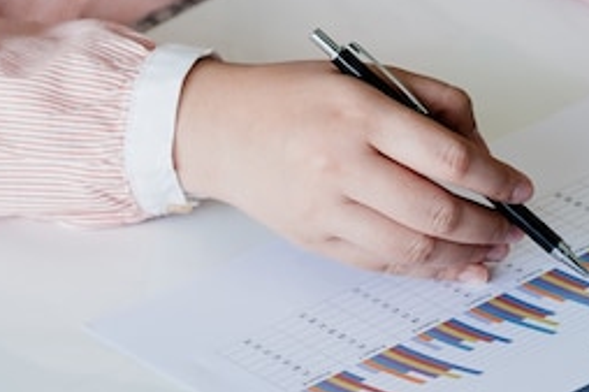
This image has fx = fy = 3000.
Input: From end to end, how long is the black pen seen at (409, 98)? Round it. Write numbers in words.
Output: Thirteen centimetres.
